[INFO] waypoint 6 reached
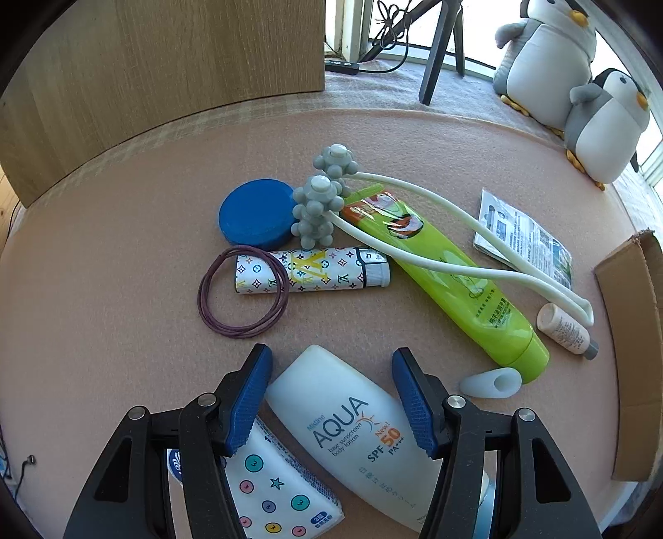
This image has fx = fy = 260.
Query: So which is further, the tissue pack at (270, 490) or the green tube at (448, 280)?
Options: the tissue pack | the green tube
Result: the green tube
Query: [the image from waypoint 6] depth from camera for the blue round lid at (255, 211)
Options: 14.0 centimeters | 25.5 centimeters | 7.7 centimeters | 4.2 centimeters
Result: 14.0 centimeters
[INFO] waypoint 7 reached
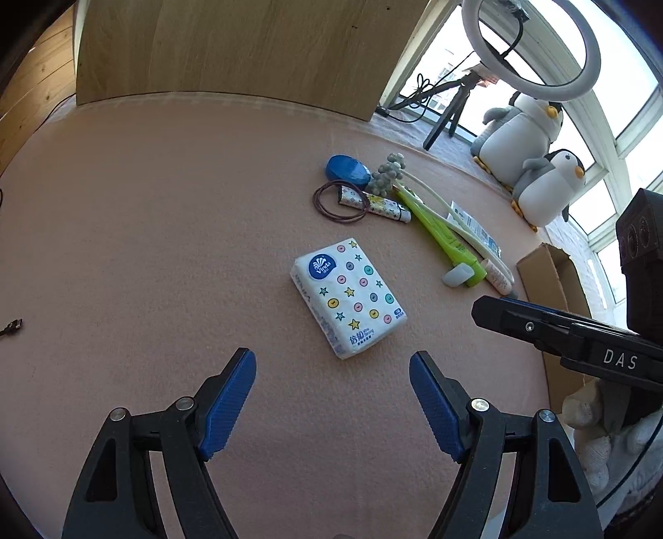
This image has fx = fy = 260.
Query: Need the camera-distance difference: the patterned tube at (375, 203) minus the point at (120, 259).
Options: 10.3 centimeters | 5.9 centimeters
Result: 10.3 centimeters
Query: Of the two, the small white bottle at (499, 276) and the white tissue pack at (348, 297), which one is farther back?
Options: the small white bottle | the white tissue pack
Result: the small white bottle
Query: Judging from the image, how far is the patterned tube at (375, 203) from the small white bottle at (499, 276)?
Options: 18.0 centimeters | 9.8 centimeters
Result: 18.0 centimeters
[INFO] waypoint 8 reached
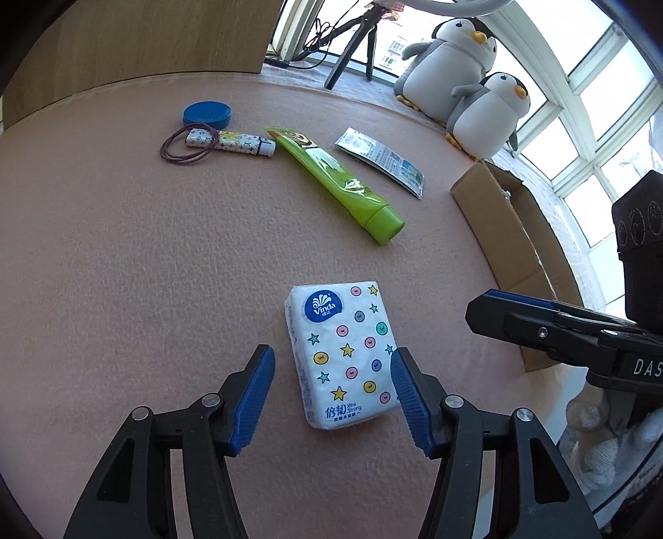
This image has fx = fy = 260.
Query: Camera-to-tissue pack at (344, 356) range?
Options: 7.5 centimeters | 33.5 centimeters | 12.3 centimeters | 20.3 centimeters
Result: 12.3 centimeters
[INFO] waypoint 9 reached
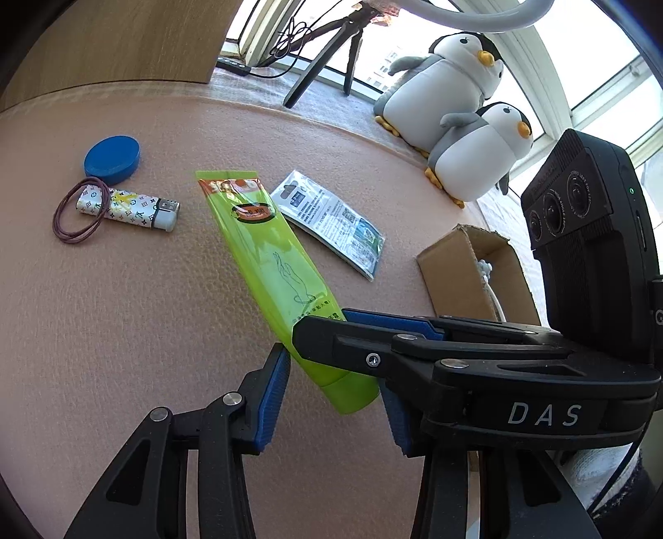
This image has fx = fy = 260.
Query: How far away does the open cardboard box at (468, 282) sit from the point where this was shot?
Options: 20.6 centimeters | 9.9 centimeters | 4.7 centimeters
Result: 20.6 centimeters
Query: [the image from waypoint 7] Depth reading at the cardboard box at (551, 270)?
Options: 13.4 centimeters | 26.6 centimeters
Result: 26.6 centimeters
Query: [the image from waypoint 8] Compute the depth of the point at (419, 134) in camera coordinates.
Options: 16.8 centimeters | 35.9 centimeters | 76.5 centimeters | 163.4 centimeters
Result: 35.9 centimeters
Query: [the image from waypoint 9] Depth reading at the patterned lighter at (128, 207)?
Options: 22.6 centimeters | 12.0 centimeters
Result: 12.0 centimeters
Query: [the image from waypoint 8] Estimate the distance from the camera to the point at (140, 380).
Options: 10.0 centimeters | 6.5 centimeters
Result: 10.0 centimeters
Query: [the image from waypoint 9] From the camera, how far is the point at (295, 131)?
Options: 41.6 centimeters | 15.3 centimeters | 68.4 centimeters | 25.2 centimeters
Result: 25.2 centimeters
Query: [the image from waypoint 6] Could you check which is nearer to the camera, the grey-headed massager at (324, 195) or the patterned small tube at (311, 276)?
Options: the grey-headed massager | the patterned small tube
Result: the grey-headed massager
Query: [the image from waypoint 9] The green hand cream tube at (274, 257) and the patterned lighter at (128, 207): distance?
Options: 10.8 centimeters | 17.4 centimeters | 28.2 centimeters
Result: 10.8 centimeters
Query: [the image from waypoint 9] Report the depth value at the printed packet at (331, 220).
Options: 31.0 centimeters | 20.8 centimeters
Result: 20.8 centimeters
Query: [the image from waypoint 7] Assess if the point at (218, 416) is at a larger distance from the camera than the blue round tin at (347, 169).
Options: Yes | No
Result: No
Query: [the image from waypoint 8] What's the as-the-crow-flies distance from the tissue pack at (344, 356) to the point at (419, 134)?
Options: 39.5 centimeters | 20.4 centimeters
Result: 39.5 centimeters
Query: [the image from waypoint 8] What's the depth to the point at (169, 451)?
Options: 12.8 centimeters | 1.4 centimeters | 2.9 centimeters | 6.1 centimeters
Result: 6.1 centimeters
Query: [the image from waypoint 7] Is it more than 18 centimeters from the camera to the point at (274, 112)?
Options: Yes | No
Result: Yes
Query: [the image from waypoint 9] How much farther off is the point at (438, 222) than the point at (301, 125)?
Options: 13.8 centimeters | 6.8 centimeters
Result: 6.8 centimeters
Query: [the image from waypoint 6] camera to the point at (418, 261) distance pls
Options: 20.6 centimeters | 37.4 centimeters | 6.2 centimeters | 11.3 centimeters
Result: 11.3 centimeters
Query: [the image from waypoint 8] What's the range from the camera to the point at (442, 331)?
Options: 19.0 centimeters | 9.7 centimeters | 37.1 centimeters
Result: 19.0 centimeters
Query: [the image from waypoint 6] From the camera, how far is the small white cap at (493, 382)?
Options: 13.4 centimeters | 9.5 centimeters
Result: 9.5 centimeters
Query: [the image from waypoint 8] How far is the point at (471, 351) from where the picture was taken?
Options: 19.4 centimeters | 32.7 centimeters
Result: 19.4 centimeters
